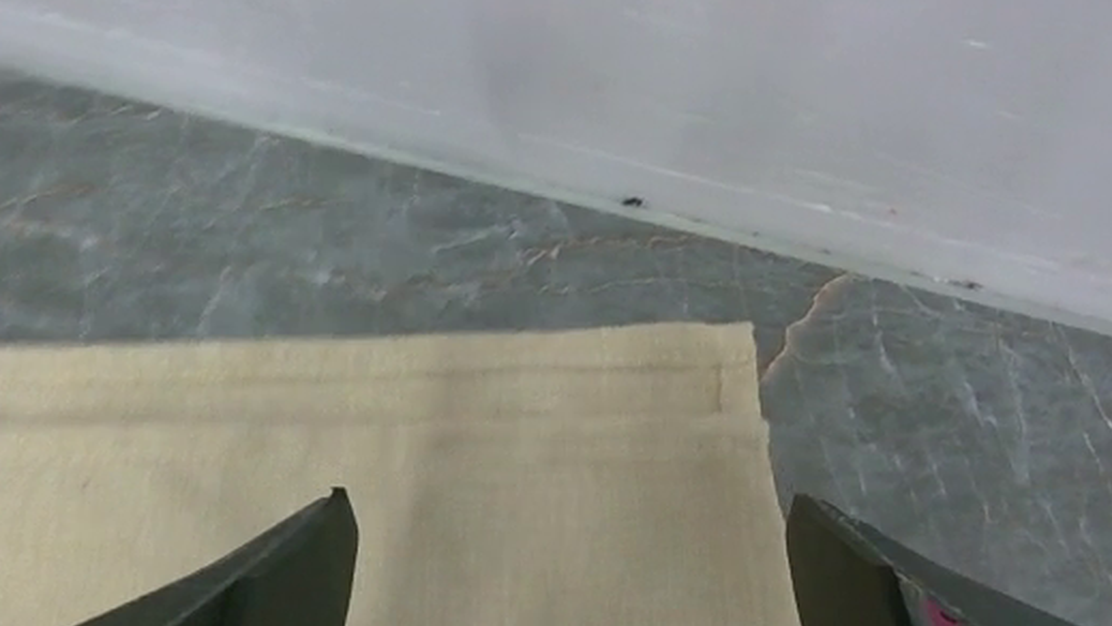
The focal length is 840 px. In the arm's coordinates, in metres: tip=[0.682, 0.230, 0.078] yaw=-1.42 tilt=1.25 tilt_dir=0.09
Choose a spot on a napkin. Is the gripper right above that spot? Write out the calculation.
Napkin: at (500, 532)
Going straight down, the gripper lands at: (533, 573)
Offset right in the image ≈ -0.008 m
Offset up in the image ≈ 0.009 m
Image right, in the arm's axes = (cos(yaw), sin(yaw)) = (cos(-1.42), sin(-1.42)) = (0.150, -0.989)
Image up, in the arm's axes = (-sin(yaw), cos(yaw)) = (0.989, 0.150)
Move = offset right × image right + offset up × image up = -0.008 × (0.150, -0.989) + 0.009 × (0.989, 0.150) = (0.008, 0.009) m
Goal = tip + move = (0.682, 0.230) + (0.008, 0.009) = (0.690, 0.239) m
Length of the move = √(0.008² + 0.009²) = 0.012 m
Lined up (within 0.02 m)? 0.012 < 0.02, so yes
